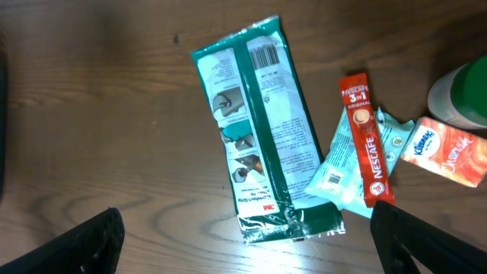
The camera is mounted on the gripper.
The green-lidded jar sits 25.0 cm from the gripper's fingertips.
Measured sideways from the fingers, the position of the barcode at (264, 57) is 3.0 cm right.
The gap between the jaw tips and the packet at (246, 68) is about 27.9 cm.
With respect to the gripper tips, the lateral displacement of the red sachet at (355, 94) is 13.3 cm right.
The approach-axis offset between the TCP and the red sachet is 21.2 cm.
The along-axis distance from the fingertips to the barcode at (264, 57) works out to 28.2 cm.
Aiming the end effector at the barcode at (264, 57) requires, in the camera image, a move up.
